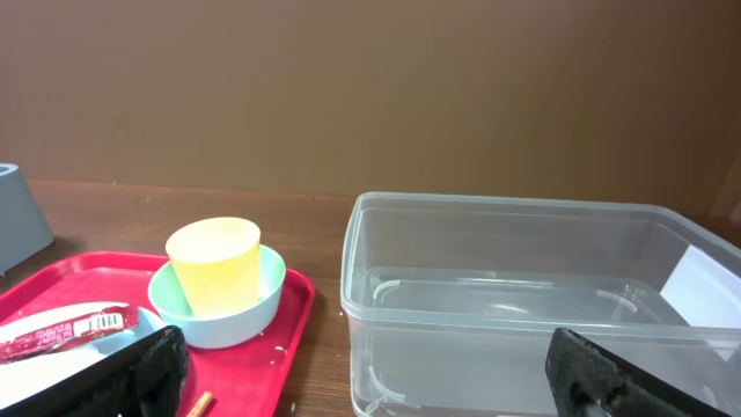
Tell me whether the tub at pixel (521, 302) is left or right of the end effector. Answer in a sentence.

Relative to the gripper, the tub at pixel (521, 302) is on the right.

Is the cup at pixel (214, 265) leftward or rightward of the gripper? Answer in a sentence.

With the gripper as reference, the cup at pixel (214, 265) sits to the left.

